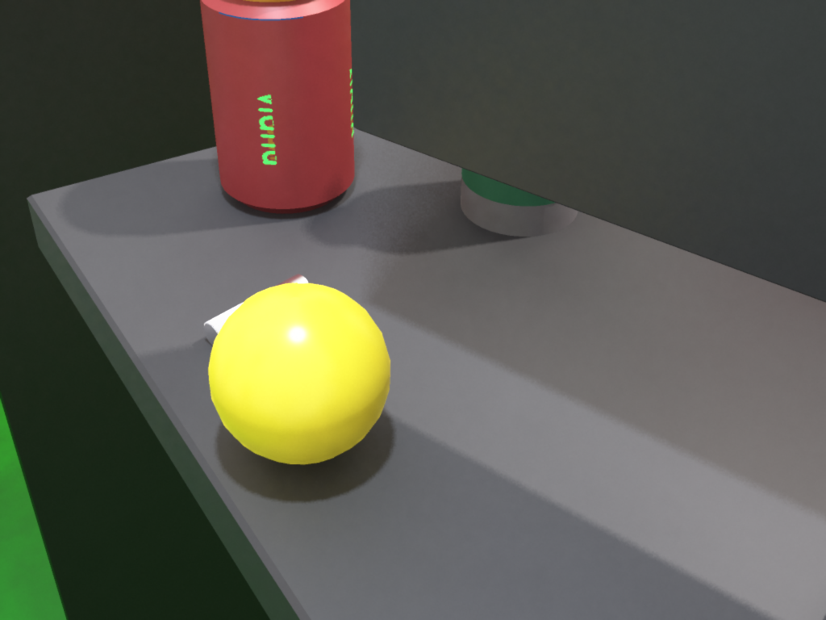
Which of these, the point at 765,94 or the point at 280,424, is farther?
the point at 280,424

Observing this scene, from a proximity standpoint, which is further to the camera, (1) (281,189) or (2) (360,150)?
(2) (360,150)

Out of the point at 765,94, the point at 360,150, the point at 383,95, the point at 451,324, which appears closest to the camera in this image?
the point at 765,94

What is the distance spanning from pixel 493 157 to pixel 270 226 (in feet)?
0.52

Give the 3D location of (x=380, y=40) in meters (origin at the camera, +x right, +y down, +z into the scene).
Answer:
(-0.010, -0.083, 0.323)

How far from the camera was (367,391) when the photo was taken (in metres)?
0.31

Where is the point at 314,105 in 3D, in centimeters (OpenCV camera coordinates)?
(-4.0, -8.3, 42.7)

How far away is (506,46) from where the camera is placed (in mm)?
295

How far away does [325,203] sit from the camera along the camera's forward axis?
46.2 centimetres

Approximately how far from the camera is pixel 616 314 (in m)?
0.40

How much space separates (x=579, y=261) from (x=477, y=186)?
0.05m

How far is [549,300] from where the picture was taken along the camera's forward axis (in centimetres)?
40.9

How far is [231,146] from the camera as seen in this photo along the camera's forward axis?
1.446ft

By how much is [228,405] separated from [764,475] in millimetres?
171

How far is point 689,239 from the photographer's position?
0.29 m

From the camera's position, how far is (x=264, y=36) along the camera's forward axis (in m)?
0.40

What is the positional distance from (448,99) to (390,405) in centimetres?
10.7
